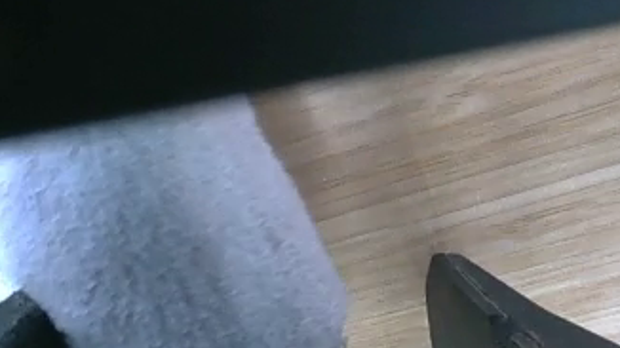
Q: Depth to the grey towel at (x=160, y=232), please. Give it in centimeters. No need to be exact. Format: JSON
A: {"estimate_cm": 11}
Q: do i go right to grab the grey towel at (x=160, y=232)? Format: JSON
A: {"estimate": false}
